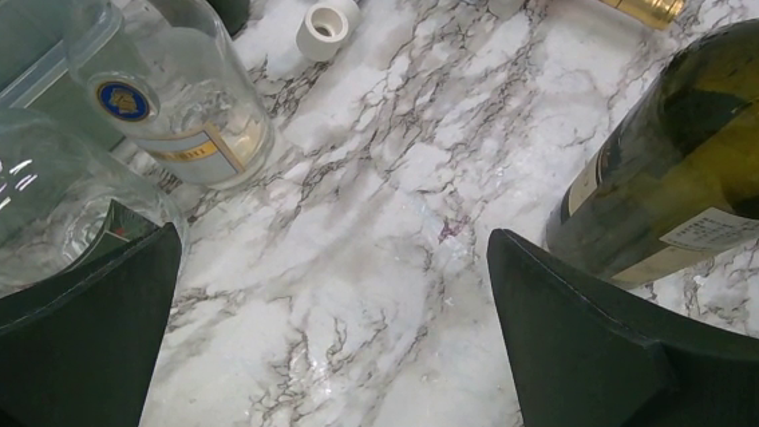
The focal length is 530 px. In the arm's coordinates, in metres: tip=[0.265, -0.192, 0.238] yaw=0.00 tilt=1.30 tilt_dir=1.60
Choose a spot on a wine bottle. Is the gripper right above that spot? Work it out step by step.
Wine bottle: at (680, 185)
Going straight down, the gripper lands at: (385, 338)
Error right in the picture ≈ 0.124 m
Error up in the picture ≈ 0.031 m
Picture right, in the arm's axes = (cos(yaw), sin(yaw)) = (cos(0.00), sin(0.00)) = (1.000, 0.000)
Picture up, in the arm's axes = (-sin(yaw), cos(yaw)) = (0.000, 1.000)
Move = error right · picture right + error up · picture up = 0.124 · (1.000, 0.000) + 0.031 · (0.000, 1.000) = (0.124, 0.031) m
Target = tip + move = (0.265, -0.192) + (0.124, 0.031) = (0.389, -0.161) m
Distance to move = √(0.124² + 0.031²) = 0.128 m
Lined up (within 0.02 m)? 0.128 ≥ 0.02, so no
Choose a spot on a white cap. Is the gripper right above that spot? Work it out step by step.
White cap: at (332, 18)
Going straight down, the gripper lands at: (385, 338)
Error right in the picture ≈ -0.030 m
Error up in the picture ≈ 0.228 m
Picture right, in the arm's axes = (cos(yaw), sin(yaw)) = (cos(0.00), sin(0.00)) = (1.000, 0.000)
Picture up, in the arm's axes = (-sin(yaw), cos(yaw)) = (0.000, 1.000)
Move = error right · picture right + error up · picture up = -0.030 · (1.000, 0.000) + 0.228 · (0.000, 1.000) = (-0.030, 0.228) m
Target = tip + move = (0.265, -0.192) + (-0.030, 0.228) = (0.235, 0.036) m
Distance to move = √((-0.030)² + 0.228²) = 0.230 m
Lined up (within 0.02 m)? 0.230 ≥ 0.02, so no
